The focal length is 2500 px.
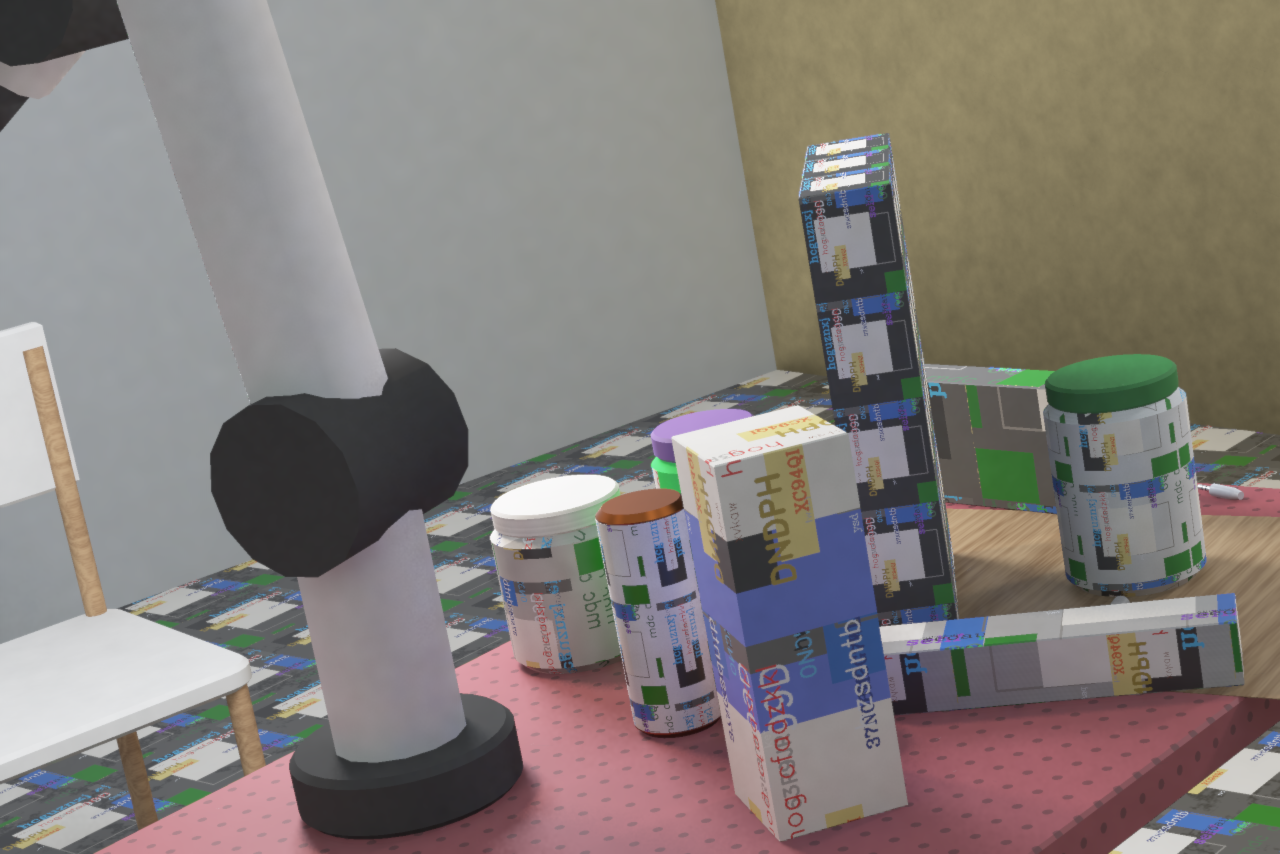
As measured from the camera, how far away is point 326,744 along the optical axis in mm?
1400

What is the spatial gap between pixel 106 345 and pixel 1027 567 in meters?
3.51

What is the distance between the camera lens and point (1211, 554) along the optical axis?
60.95 inches

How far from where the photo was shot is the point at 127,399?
16.003 feet

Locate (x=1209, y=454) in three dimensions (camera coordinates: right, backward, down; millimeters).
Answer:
(1053, -4624, 51)

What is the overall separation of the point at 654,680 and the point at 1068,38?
3.61 meters

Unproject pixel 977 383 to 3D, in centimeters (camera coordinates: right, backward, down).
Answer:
(22.9, -169.4, -2.9)

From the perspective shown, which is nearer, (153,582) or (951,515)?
(951,515)

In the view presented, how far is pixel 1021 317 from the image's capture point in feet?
16.83

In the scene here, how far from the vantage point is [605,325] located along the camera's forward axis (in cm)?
553.9

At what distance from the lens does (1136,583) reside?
1.49 meters

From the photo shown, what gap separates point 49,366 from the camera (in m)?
3.20

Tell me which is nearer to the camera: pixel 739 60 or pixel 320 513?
pixel 320 513

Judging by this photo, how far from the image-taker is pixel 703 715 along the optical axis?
1.41 meters

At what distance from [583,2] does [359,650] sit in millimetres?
4205

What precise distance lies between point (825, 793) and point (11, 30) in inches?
24.47
